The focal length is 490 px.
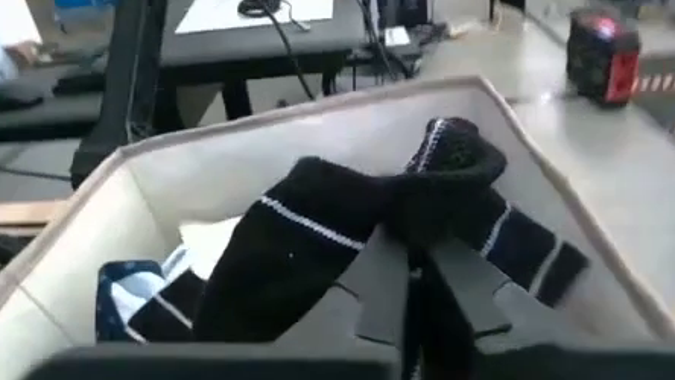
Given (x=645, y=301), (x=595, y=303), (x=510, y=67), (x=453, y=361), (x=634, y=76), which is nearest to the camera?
(x=453, y=361)

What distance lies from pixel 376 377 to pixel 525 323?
0.036 metres

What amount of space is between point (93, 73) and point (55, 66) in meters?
0.200

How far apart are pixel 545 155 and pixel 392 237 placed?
0.196 meters

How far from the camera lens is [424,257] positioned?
0.286 feet

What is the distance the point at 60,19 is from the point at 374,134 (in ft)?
16.125

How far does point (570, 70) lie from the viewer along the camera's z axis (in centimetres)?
265.8

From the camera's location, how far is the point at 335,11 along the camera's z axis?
3.025 ft

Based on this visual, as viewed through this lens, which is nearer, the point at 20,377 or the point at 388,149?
the point at 20,377

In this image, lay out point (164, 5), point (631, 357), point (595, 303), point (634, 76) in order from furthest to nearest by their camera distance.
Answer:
point (634, 76), point (164, 5), point (595, 303), point (631, 357)

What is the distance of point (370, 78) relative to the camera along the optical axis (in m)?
0.983

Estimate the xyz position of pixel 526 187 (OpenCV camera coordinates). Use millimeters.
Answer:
(108, -1, 279)

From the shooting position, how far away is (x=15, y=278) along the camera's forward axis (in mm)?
274

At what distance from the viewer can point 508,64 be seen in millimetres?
3014

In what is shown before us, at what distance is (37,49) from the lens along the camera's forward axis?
3.587m

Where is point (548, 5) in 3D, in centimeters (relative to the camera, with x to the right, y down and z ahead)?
(163.7, -143.3, 370.1)

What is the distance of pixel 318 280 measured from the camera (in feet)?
0.388

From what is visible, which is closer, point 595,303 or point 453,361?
point 453,361

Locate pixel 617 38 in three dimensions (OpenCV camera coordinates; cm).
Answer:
(130.6, -70.2, 221.3)

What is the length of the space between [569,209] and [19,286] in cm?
29.0

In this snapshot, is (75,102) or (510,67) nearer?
(75,102)

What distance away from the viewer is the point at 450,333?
71 mm

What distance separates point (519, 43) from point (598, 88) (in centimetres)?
109.2
